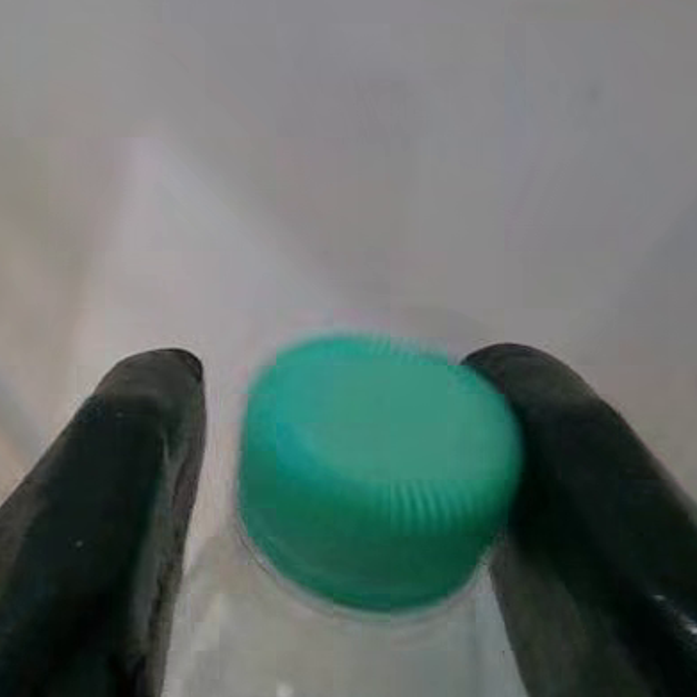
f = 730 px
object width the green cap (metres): 0.030
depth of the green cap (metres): 0.073
